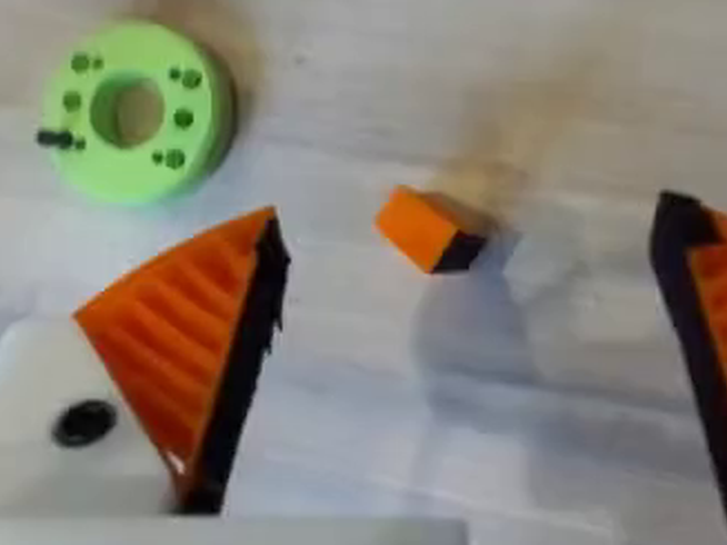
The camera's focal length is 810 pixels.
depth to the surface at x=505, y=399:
36cm
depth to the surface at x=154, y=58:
39cm
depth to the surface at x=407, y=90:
38cm
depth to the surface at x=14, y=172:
43cm
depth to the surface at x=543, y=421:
35cm
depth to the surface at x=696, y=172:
34cm
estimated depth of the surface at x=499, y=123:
36cm
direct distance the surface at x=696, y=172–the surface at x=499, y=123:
9cm
